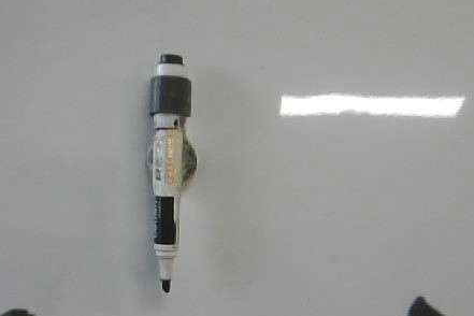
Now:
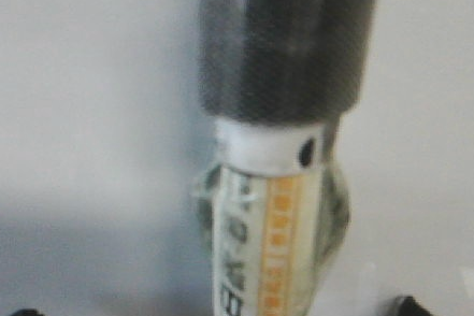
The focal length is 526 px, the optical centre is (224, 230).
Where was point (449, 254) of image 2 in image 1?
[231, 175]
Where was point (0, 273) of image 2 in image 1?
[69, 195]
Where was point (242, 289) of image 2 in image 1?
[160, 166]
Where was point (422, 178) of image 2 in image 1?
[217, 147]
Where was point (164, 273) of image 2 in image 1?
[133, 191]
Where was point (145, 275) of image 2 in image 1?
[126, 193]
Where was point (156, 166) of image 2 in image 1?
[132, 147]
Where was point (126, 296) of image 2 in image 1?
[118, 203]
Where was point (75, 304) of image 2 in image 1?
[97, 209]
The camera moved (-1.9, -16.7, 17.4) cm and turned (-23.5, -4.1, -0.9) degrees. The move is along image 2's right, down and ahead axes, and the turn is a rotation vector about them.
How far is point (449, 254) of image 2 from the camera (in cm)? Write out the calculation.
Same point in image 1: (231, 175)
Lens distortion: small
Corrected for the turn = (231, 175) rotated by (23.5, 4.1, 0.9) degrees = (276, -68)
Parallax in y = -68 - 254 = -322 px
Pixels from centre = -68 - 230 = -298 px
Depth = (focal length * move down - pixels from centre * move ahead) / parallax = (526 * (-16.7) - (-298) * 17.4) / (-322) = (-8784.2 - (-5185.2)) / (-322) = -3599 / (-322) = 11.2 cm
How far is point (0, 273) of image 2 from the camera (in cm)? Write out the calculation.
Same point in image 1: (69, 195)
Lens distortion: small
Corrected for the turn = (69, 195) rotated by (23.5, 4.1, 0.9) degrees = (96, -41)
Parallax in y = -41 - 273 = -314 px
Pixels from centre = -41 - 230 = -271 px
Depth = (focal length * move down - pixels from centre * move ahead) / parallax = (526 * (-16.7) - (-271) * 17.4) / (-314) = (-8784.2 - (-4715.4)) / (-314) = -4068.8 / (-314) = 13.0 cm
